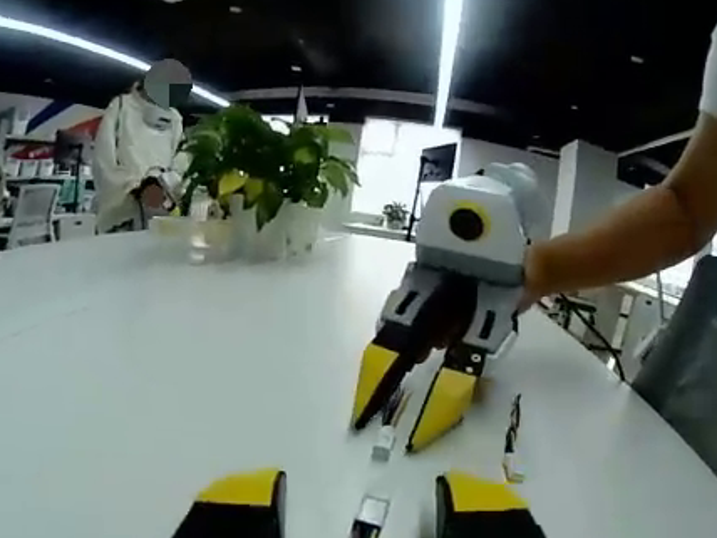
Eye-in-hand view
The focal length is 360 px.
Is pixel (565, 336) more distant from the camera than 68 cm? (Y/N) N
